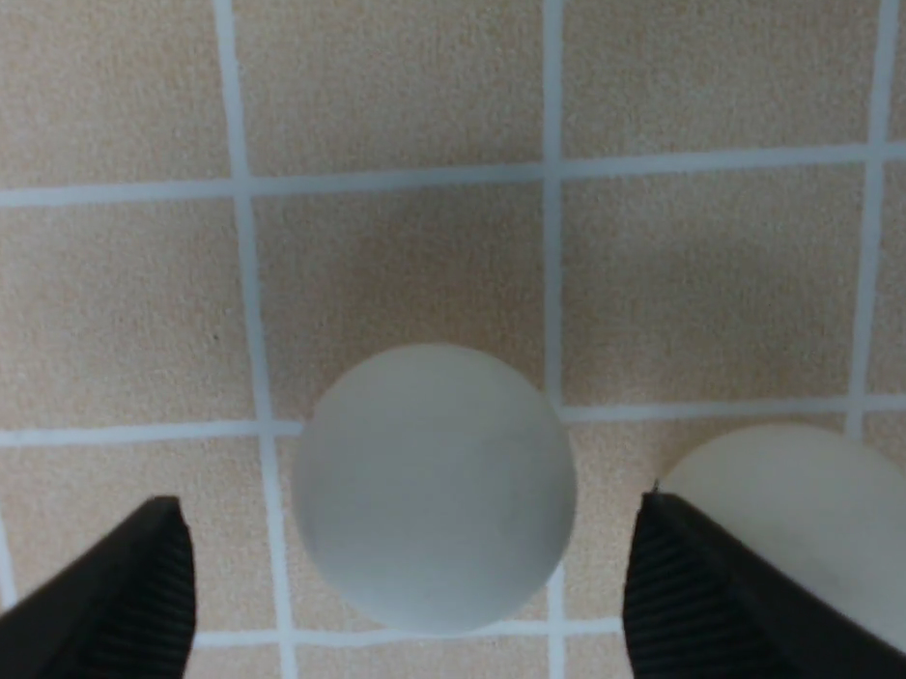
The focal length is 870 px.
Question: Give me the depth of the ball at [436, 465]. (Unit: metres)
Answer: Approximately 0.11 metres.

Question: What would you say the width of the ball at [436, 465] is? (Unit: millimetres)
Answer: Looks like 38 millimetres.

